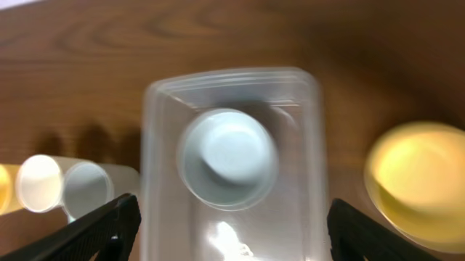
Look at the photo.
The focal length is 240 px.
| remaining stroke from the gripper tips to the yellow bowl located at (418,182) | 16 cm |
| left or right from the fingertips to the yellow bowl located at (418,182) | Right |
